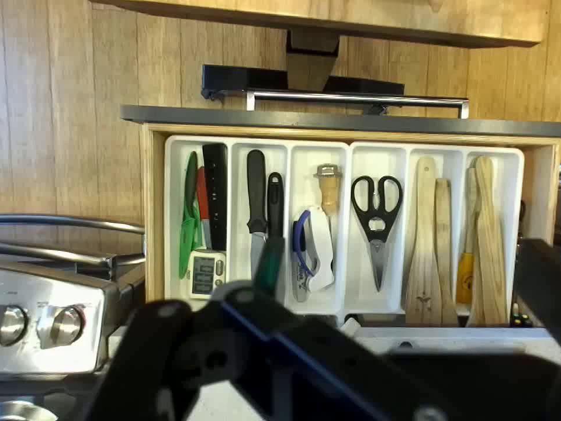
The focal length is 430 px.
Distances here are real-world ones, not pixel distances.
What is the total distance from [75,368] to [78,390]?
27 mm

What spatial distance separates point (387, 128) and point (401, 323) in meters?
0.33

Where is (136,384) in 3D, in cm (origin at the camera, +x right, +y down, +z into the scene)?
(-2.8, 3.4, 8.8)

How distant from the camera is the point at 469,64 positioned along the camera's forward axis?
4.565ft

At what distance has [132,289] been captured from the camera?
682 mm

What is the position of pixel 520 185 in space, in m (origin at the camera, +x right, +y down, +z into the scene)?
(0.388, -0.041, 0.661)

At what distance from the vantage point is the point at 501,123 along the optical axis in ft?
1.92

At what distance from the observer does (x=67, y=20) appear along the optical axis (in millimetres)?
1484

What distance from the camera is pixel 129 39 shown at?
1.48m

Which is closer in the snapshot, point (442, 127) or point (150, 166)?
point (442, 127)

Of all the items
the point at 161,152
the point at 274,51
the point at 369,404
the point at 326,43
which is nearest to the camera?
the point at 369,404

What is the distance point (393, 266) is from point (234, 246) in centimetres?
26.9

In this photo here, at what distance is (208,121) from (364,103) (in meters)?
0.23

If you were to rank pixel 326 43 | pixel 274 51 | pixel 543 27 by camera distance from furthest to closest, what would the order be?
pixel 274 51 > pixel 326 43 > pixel 543 27

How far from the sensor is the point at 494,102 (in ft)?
4.61

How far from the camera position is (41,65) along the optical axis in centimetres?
150.7

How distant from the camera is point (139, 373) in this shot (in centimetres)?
9.1

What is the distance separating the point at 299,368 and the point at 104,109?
1.59 metres

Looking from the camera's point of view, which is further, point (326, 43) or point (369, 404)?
point (326, 43)

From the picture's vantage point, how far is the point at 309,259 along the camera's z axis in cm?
70.7

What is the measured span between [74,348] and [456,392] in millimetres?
587

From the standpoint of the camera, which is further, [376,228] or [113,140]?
[113,140]

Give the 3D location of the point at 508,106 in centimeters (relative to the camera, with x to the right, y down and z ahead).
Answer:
(78.1, -35.6, 140.5)
